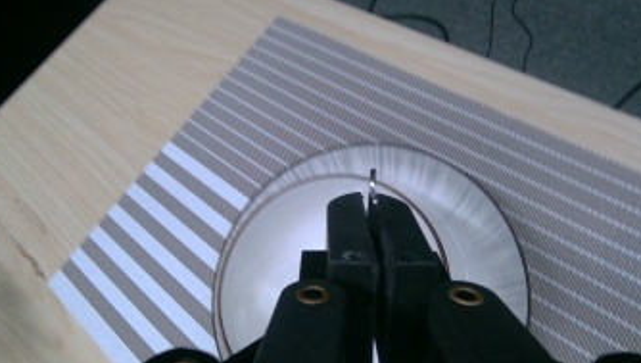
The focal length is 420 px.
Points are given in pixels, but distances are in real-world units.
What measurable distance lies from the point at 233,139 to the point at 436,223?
176mm

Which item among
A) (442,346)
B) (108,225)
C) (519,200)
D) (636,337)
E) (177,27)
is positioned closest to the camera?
(442,346)

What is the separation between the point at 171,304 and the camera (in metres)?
0.296

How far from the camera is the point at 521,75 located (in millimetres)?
300

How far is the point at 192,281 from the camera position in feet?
0.981

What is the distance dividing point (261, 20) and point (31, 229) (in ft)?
0.909

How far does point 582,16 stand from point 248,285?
1.263m

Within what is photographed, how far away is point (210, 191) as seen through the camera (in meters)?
0.327

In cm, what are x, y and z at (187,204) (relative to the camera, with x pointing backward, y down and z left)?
(-32.8, 1.8, 10.5)

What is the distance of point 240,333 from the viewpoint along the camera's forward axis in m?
0.206

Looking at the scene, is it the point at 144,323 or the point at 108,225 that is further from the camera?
the point at 108,225

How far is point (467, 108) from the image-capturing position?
29.9 cm

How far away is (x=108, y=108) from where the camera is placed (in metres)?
0.397

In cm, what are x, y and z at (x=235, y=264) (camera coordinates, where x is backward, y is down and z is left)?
(-21.8, 4.3, 4.5)

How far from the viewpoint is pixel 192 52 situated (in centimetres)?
39.9

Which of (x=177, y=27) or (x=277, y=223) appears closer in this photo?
(x=277, y=223)

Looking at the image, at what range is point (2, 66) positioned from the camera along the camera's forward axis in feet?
1.707

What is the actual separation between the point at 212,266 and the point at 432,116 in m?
0.193

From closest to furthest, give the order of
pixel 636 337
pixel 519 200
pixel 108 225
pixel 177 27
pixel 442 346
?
pixel 442 346 < pixel 636 337 < pixel 519 200 < pixel 108 225 < pixel 177 27

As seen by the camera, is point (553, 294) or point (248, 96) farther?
point (248, 96)

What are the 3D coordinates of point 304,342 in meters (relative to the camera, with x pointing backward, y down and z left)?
(-0.059, 0.023, 0.002)

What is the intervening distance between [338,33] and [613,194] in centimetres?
23.8

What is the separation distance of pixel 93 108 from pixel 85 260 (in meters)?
0.154
